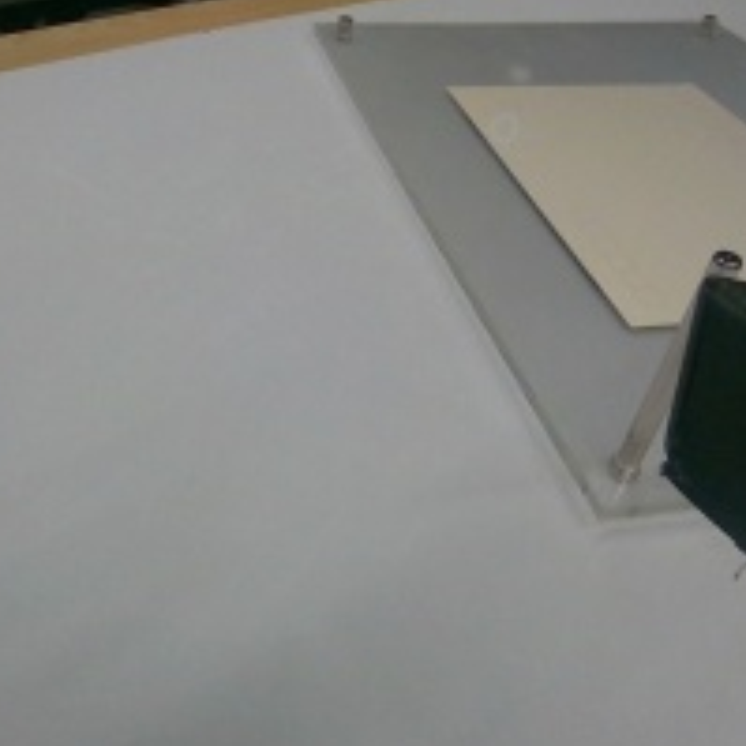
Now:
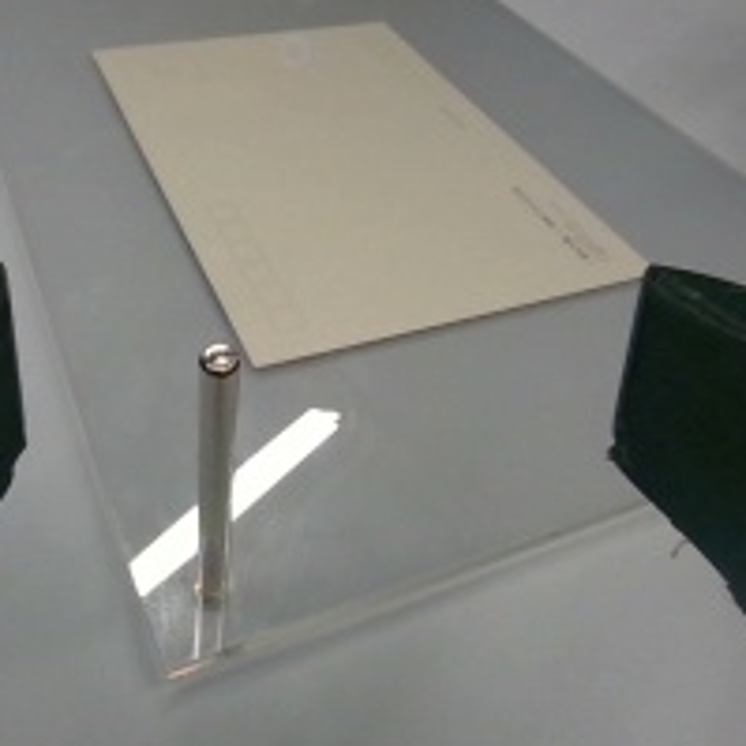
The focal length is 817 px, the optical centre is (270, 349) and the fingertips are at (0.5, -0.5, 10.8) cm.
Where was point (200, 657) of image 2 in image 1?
[619, 513]
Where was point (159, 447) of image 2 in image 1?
[563, 372]
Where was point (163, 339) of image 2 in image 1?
[551, 300]
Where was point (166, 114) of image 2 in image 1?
[520, 139]
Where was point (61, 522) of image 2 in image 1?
[493, 415]
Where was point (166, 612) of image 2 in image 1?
[592, 478]
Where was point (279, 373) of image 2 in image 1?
[646, 333]
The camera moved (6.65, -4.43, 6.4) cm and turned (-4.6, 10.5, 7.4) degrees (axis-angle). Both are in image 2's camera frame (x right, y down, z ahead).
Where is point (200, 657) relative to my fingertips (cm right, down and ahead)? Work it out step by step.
Same point in image 1: (619, 513)
Lens distortion: small
With the camera's turn undone = (619, 513) rotated by (4.6, -10.5, -7.4) degrees = (463, 404)
Disparity in x = 463 − 200 = 263 px
Pixels from centre = 463 − 270 = 193 px
Depth = (focal length × move right − pixels from centre × move ahead) ÷ disparity = (817 × 6.65 − 193 × 6.4) ÷ 263 = (5433.05 − 1235.2) ÷ 263 = 4197.85 ÷ 263 = 16.0 cm
Right of the camera = (x − centre x) × depth ÷ focal length = (200 − 270) × 16.0 ÷ 817 = -1.4 cm
Down from the camera = (y − centre y) × depth ÷ focal length = (657 − 349) × 16.0 ÷ 817 = 6.0 cm
From the fingertips = (right, down, depth) − fingertips = (-1.4, 6.0, 16.0) − (0.5, -0.5, 10.8) = (-1.9, 6.5, 5.2) cm
If I closed now, would that point be between the fingertips? no
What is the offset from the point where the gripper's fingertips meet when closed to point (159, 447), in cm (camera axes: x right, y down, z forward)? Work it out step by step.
Same point in image 1: (563, 372)
Lens distortion: small
With the camera's turn undone = (563, 372) rotated by (4.6, -10.5, -7.4) degrees = (400, 280)
Disparity in x = 400 − 159 = 241 px
Pixels from centre = 400 − 270 = 130 px
Depth = (focal length × move right − pixels from centre × move ahead) ÷ disparity = (817 × 6.65 − 130 × 6.4) ÷ 241 = (5433.05 − 832) ÷ 241 = 4601.05 ÷ 241 = 19.1 cm
Right of the camera = (x − centre x) × depth ÷ focal length = (159 − 270) × 19.1 ÷ 817 = -2.6 cm
Down from the camera = (y − centre y) × depth ÷ focal length = (447 − 349) × 19.1 ÷ 817 = 2.3 cm
From the fingertips = (right, down, depth) − fingertips = (-2.6, 2.3, 19.1) − (0.5, -0.5, 10.8) = (-3.1, 2.8, 8.3) cm
If I closed now, would that point be between the fingertips? no
